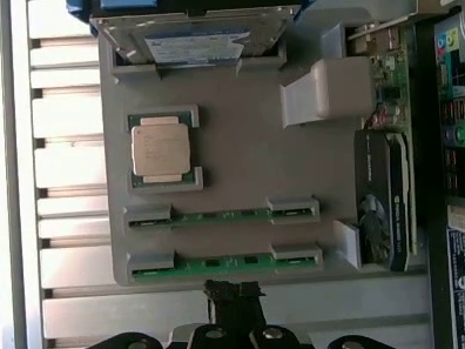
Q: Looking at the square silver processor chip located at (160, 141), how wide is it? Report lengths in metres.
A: about 0.043 metres
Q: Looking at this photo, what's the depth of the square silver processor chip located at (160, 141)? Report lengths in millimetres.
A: about 348 millimetres
